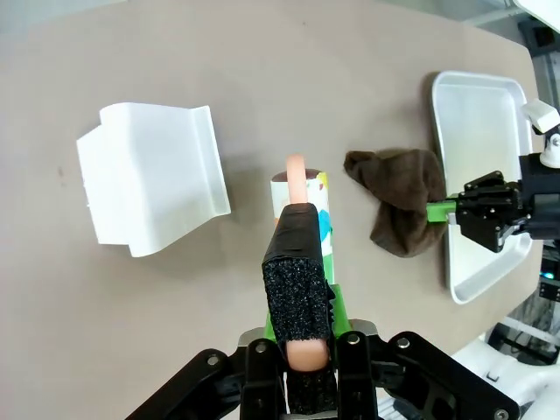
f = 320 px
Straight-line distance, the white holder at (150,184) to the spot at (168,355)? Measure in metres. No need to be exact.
0.21 metres.

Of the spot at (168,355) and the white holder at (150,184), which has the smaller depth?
The white holder at (150,184).

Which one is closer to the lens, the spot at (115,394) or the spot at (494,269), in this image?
The spot at (115,394).

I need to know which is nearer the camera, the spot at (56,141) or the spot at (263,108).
The spot at (56,141).

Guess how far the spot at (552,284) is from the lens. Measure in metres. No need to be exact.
1.42 metres.

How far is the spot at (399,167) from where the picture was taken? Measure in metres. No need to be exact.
0.33 metres.

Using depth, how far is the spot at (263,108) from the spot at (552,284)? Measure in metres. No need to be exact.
2.04 metres.

